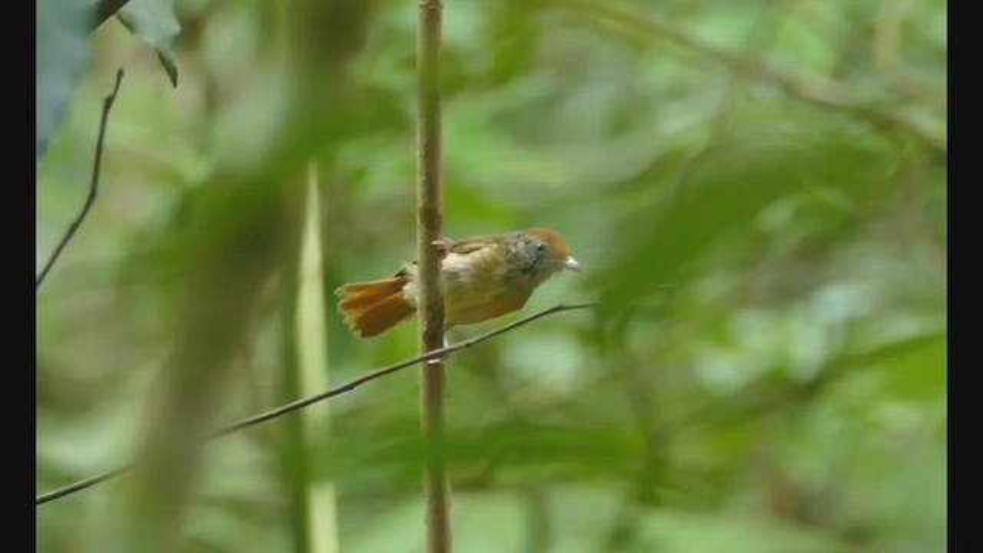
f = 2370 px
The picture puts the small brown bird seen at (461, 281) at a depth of one hundred twenty-five centimetres.
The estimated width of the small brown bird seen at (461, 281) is four centimetres.
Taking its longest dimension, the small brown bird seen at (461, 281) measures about twelve centimetres.
